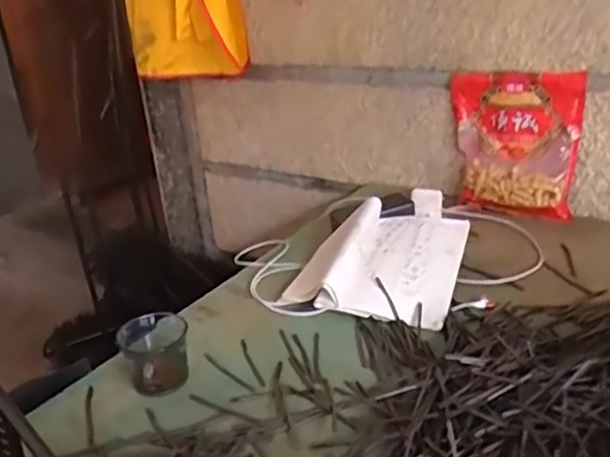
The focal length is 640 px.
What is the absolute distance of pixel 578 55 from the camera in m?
0.97

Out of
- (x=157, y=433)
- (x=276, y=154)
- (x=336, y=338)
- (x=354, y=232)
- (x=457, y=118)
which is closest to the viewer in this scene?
(x=157, y=433)

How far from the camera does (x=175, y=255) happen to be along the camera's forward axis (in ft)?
5.49

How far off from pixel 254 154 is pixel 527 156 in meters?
0.64

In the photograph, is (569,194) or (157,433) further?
(569,194)

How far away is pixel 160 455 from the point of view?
2.037ft

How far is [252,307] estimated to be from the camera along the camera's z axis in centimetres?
87.9

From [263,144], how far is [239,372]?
0.80 meters

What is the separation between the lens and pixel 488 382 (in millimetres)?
610

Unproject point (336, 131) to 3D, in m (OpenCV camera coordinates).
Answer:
(0.063, -0.193, 1.279)

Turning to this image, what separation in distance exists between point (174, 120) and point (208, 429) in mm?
1026

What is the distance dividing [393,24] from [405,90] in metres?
0.12

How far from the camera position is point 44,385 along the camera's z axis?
2.397 ft

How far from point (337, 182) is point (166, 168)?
1.584 ft

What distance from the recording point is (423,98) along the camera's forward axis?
3.647 ft

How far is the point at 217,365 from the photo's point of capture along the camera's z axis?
0.75 metres

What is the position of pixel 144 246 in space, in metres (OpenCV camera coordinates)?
(-0.419, 0.048, 1.670)

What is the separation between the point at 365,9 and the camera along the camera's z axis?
113.1 cm

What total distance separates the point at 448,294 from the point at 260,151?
74.9 centimetres

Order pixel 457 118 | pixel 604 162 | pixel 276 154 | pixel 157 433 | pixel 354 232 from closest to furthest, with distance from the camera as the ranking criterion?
pixel 157 433, pixel 354 232, pixel 604 162, pixel 457 118, pixel 276 154

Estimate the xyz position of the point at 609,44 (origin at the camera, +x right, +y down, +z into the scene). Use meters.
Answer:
(0.450, -0.272, 0.947)

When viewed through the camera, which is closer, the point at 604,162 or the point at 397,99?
the point at 604,162

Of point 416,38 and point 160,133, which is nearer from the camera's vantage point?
point 416,38
